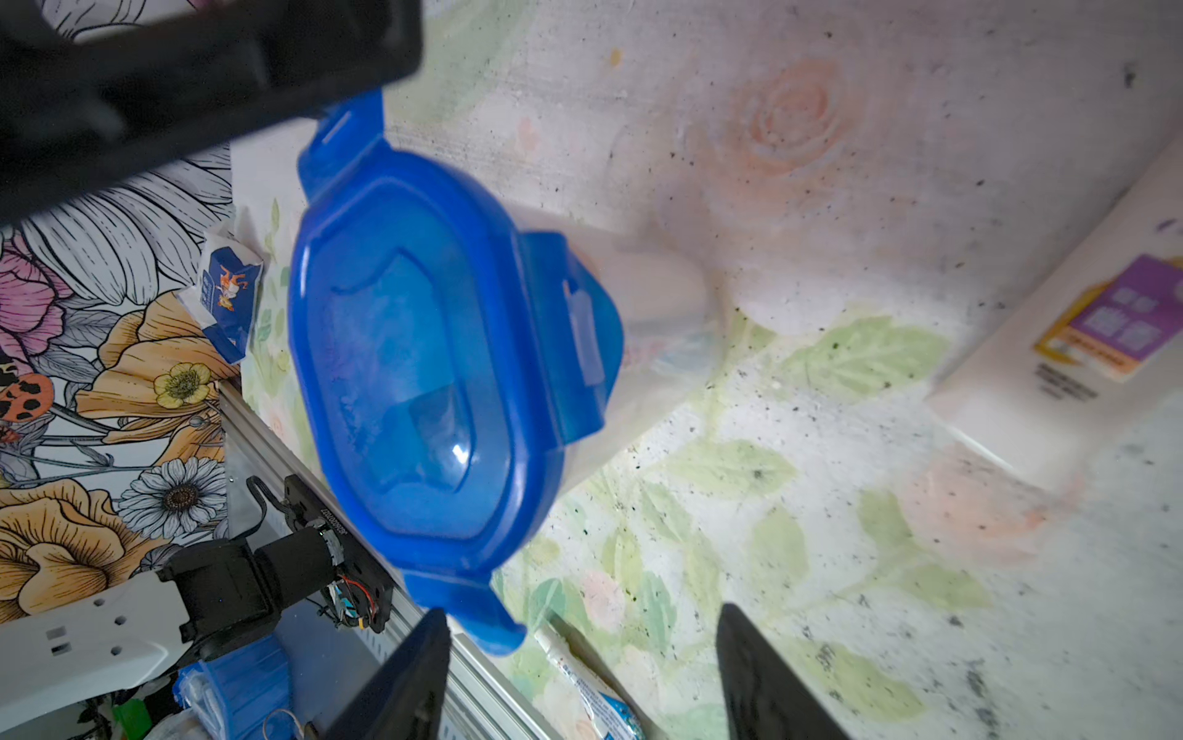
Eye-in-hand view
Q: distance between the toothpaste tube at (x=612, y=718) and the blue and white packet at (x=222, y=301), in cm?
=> Roughly 51.3 centimetres
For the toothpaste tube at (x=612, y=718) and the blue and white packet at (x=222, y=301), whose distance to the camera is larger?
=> The blue and white packet
